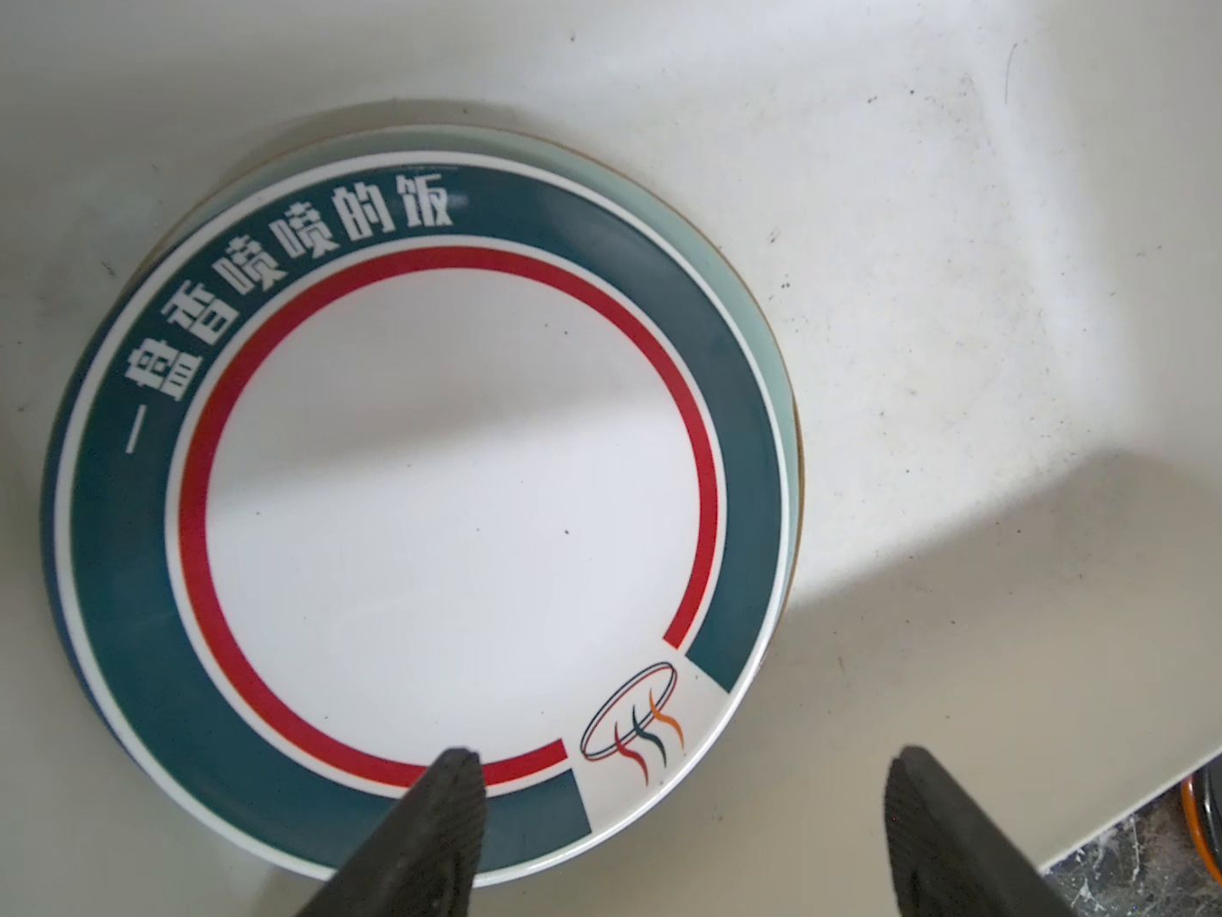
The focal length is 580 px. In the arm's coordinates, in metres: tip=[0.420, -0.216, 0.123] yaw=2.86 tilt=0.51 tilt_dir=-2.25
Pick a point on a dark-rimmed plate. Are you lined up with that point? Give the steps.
Dark-rimmed plate: at (435, 510)
Where the gripper would land: (619, 638)
Offset right in the picture: about -0.051 m
Offset up in the picture: about 0.035 m
Picture right, in the arm's axes = (cos(yaw), sin(yaw)) = (cos(2.86), sin(2.86)) = (-0.961, 0.278)
Picture up, in the arm's axes = (-sin(yaw), cos(yaw)) = (-0.278, -0.961)
Move = offset right * picture right + offset up * picture up = -0.051 * (-0.961, 0.278) + 0.035 * (-0.278, -0.961) = (0.039, -0.048) m
Goal = tip + move = (0.420, -0.216) + (0.039, -0.048) = (0.459, -0.264) m
Distance to move = sqrt(0.039^2 + (-0.048)^2) = 0.062 m
Lined up (within 0.02 m)? 0.062 >= 0.02, so no
